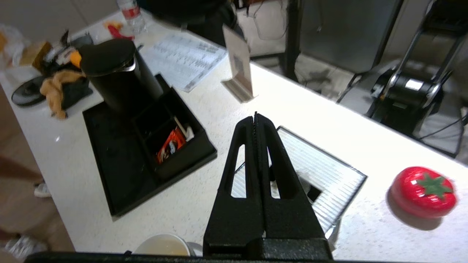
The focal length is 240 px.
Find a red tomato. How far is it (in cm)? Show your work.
Pixel: (421, 190)
Edges: (413, 214), (435, 171)
Size in the image = √((435 − 413)² + (214 − 171)²) = 48 px
Real size ≈ 7.3 cm
Distance = focal length × real size ÷ size in the image = 240 × 7.3 ÷ 48 = 36.5 cm
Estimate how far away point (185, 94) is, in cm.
65.8
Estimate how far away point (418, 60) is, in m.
1.27
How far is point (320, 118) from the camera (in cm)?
53.9
